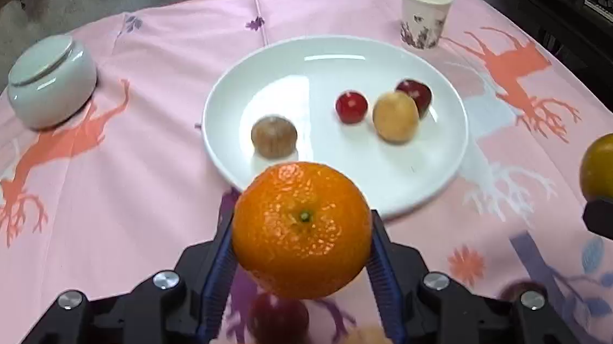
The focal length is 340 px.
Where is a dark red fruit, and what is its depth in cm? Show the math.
Position in the image: (353, 107)
Edges: (351, 91), (351, 124)
Size in pixels = 124 - 91 = 33 px
True size ~ 3.2 cm
Distance = focal length * true size / size in pixels = 340 * 3.2 / 33 = 33.0 cm
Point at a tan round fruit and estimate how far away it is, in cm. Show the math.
Position in the image: (395, 112)
Edges: (395, 91), (395, 143)
Size in pixels = 143 - 91 = 52 px
True size ~ 4.7 cm
Distance = focal length * true size / size in pixels = 340 * 4.7 / 52 = 30.7 cm
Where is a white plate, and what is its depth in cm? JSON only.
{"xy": [295, 80], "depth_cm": 38.3}
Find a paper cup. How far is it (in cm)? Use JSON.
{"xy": [422, 18], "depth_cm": 38.4}
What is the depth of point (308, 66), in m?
0.39
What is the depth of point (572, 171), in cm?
26.7
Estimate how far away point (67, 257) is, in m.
0.23
